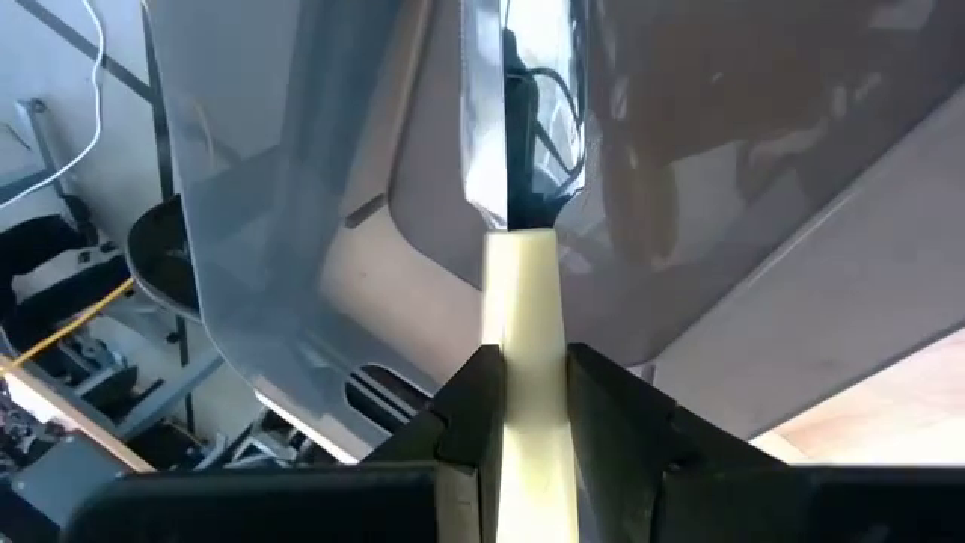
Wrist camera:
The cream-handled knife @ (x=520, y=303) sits 2 centimetres from the gripper's fingertips.
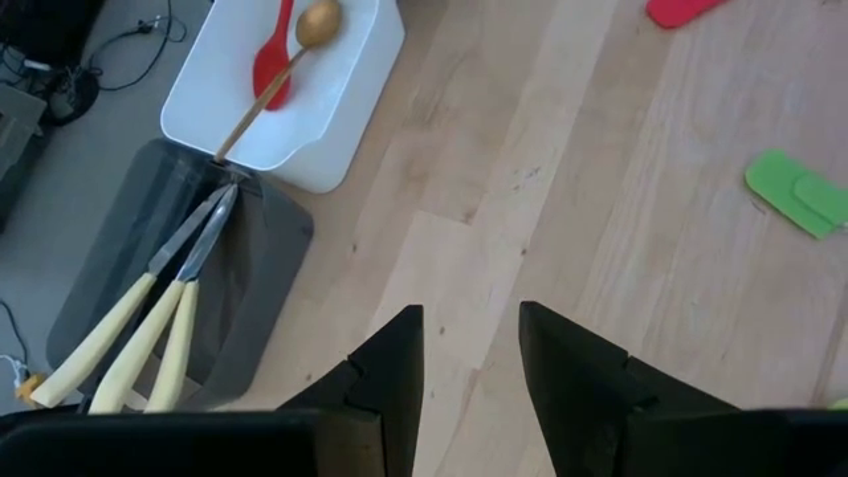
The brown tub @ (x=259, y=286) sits 25 centimetres from the gripper's fingertips.
